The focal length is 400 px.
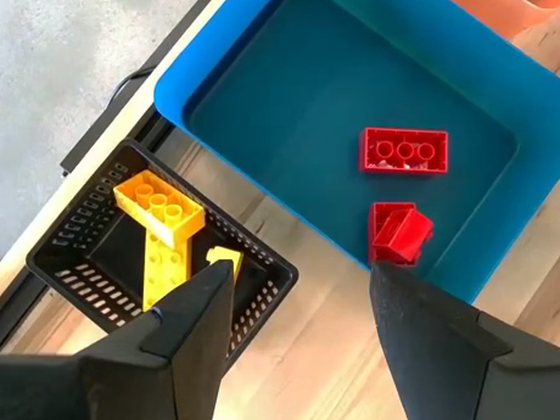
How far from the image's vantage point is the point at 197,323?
7.2 cm

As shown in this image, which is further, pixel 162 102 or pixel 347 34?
pixel 347 34

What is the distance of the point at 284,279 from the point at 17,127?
126.0cm

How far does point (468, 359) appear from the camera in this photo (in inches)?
2.47

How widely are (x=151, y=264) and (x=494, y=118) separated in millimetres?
308

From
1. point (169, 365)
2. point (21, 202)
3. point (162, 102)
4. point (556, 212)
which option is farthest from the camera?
point (21, 202)

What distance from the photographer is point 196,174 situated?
0.326 metres

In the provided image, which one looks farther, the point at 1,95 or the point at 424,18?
the point at 1,95

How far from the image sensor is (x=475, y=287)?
0.263 m

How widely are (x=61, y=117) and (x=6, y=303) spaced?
1.073 meters

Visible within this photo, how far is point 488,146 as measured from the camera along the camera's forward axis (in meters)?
0.335

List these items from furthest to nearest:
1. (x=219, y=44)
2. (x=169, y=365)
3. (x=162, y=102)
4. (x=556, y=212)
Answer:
(x=556, y=212)
(x=219, y=44)
(x=162, y=102)
(x=169, y=365)

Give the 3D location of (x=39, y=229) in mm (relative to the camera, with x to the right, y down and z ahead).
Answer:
(-196, 16, 315)

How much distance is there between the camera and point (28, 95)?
1.204m

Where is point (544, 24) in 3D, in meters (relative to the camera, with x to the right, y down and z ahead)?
(0.233, -0.163, 0.348)

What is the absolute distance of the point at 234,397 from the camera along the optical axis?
311 mm

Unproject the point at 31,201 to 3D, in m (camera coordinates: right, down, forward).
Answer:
(-0.753, -0.026, 1.170)

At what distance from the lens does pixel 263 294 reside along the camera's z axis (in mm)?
303

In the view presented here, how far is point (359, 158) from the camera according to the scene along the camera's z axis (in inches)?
12.77

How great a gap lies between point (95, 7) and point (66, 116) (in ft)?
1.193

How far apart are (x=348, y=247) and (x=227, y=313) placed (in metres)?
0.238

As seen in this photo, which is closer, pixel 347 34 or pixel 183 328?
pixel 183 328

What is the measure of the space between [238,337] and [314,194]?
0.128 meters
